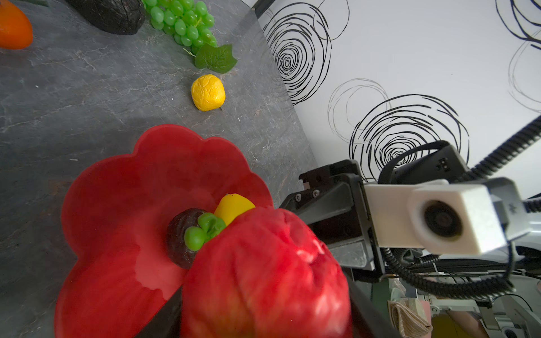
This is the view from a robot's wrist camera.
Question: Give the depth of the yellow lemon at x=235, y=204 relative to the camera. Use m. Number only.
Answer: 0.256

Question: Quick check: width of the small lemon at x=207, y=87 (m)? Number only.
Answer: 0.052

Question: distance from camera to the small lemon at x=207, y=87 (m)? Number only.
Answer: 0.301

